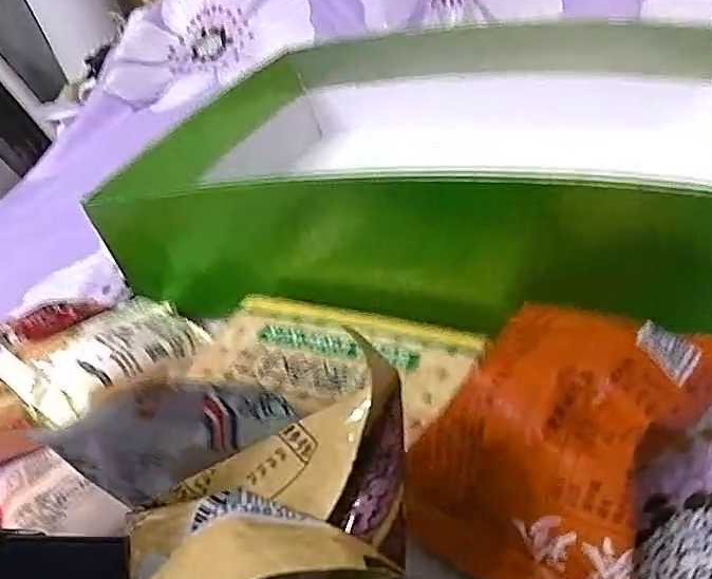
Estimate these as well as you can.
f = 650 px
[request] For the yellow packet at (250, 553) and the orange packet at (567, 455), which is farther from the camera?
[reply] orange packet
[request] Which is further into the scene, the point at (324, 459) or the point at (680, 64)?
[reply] point at (680, 64)
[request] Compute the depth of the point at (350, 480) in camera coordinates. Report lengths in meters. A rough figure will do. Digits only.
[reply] 0.11
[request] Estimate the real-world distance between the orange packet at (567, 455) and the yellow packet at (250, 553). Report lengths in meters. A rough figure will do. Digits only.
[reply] 0.08
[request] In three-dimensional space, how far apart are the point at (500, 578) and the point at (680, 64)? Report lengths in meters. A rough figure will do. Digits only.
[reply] 0.29
